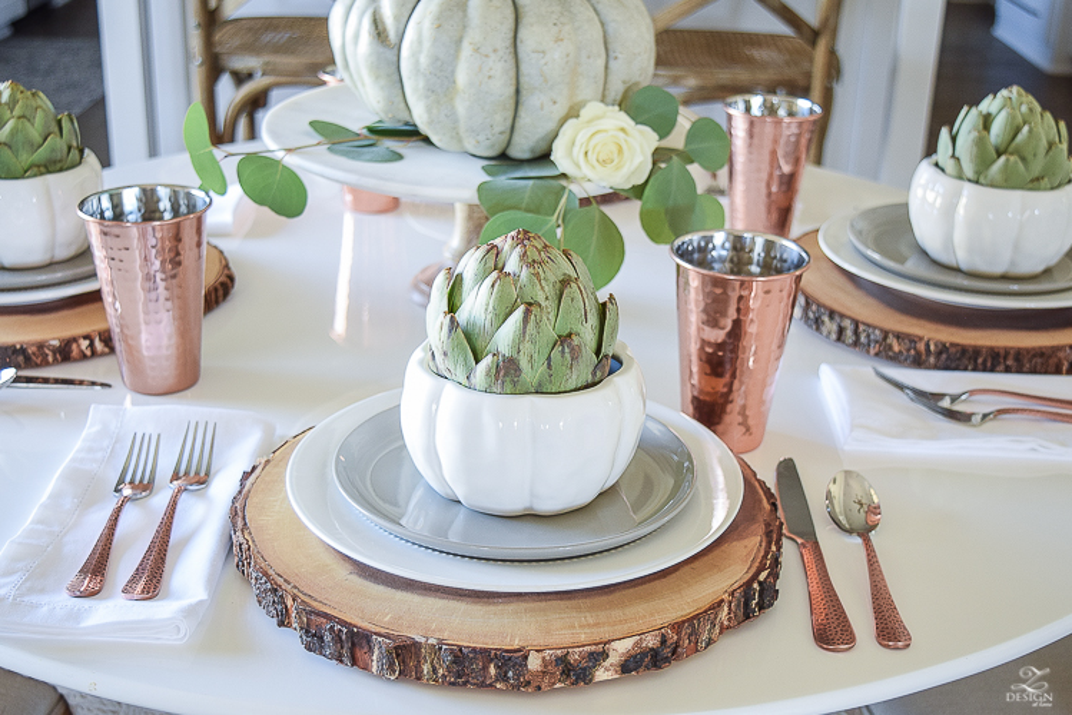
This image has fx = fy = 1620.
Estimate the actual length of the white dinner plate at x=510, y=575. [cm] Tell me briefly.
Answer: Measured along its longest side, the white dinner plate at x=510, y=575 is about 25.5 centimeters.
What is the true length of the hammered copper cup at x=733, y=328, not its size in pixels in cm? Tell me briefly.
Answer: Tip to tip, the hammered copper cup at x=733, y=328 measures about 14.9 centimeters.
width of the hammered copper cup at x=733, y=328 in cm? Tell me briefly.
Answer: The hammered copper cup at x=733, y=328 measures 7.7 centimeters across.
what length is the white ceramic pumpkin bowl at x=523, y=439
[cm] Tell me briefly.
Answer: Measured along its longest side, the white ceramic pumpkin bowl at x=523, y=439 is about 13.7 centimeters.
